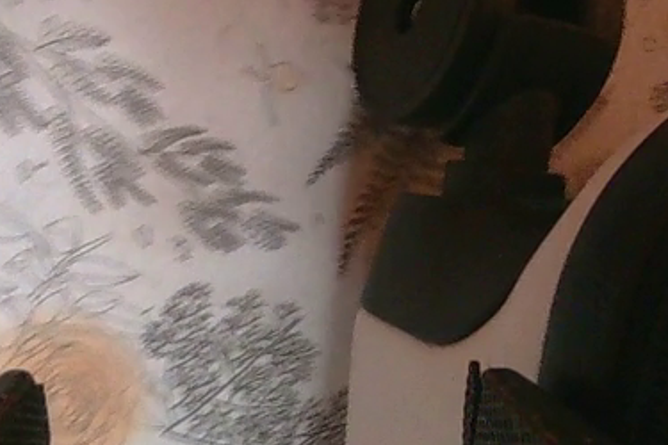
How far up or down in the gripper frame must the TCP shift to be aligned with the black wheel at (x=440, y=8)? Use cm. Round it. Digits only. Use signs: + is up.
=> 4
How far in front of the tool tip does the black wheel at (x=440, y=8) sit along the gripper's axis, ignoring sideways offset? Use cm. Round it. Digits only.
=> 7
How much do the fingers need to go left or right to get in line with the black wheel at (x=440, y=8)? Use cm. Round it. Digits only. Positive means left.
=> -4
